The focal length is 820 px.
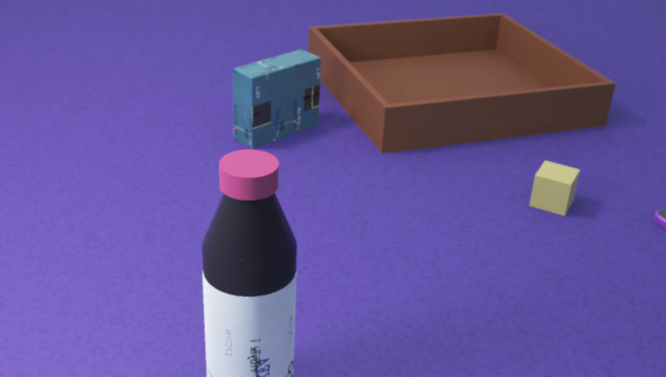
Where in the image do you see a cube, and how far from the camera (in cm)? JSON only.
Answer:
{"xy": [554, 188], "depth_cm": 69.6}

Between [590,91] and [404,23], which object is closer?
[590,91]

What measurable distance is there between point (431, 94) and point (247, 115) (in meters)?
0.24

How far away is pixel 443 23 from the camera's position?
1.00m

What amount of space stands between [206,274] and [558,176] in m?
0.37

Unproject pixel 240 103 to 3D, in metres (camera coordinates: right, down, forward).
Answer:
(-0.087, -0.080, 0.773)

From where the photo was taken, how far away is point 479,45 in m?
1.03

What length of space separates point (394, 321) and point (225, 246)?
0.19 meters

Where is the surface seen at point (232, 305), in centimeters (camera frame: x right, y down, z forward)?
(-5.3, 6.2, 43.3)

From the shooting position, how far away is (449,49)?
40.19 inches

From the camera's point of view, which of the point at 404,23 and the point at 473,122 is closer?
the point at 473,122

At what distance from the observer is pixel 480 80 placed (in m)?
0.95

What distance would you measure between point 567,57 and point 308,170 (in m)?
0.34

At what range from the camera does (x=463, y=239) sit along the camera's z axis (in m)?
0.66

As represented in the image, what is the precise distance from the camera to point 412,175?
2.470 ft

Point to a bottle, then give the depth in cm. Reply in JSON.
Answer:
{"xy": [249, 273], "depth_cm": 42.2}

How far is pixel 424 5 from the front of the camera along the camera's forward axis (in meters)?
1.20

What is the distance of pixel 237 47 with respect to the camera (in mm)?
1018

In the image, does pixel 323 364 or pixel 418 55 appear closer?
pixel 323 364
